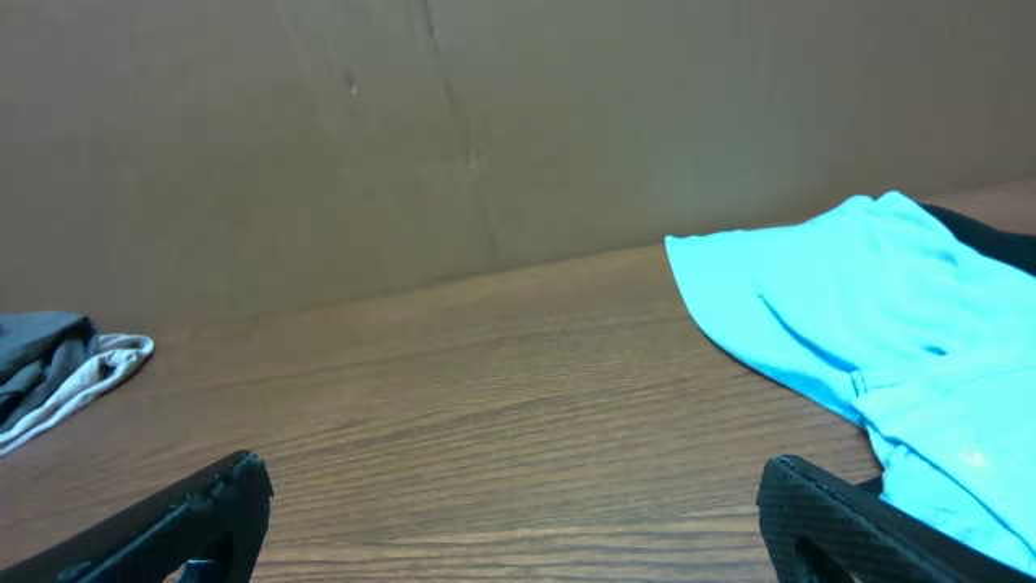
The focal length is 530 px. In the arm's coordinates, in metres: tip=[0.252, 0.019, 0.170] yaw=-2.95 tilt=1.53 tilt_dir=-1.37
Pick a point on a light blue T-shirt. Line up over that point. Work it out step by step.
Light blue T-shirt: pixel (847, 300)
Where the gripper would land: below the picture
Offset right in the picture ≈ 0.227 m
Offset up in the picture ≈ 0.296 m
Picture right, in the arm's axes = (cos(yaw), sin(yaw)) = (cos(-2.95), sin(-2.95)) = (-0.982, -0.190)
Picture up, in the arm's axes = (-sin(yaw), cos(yaw)) = (0.190, -0.982)
Move = offset right · picture right + offset up · picture up = 0.227 · (-0.982, -0.190) + 0.296 · (0.190, -0.982) = (-0.167, -0.334) m
Goal = tip + move = (0.252, 0.019) + (-0.167, -0.334) = (0.085, -0.315) m
Distance to move = √((-0.167)² + (-0.334)²) = 0.373 m
Lined up before the move (within 0.02 m)? 0.373 ≥ 0.02, so no
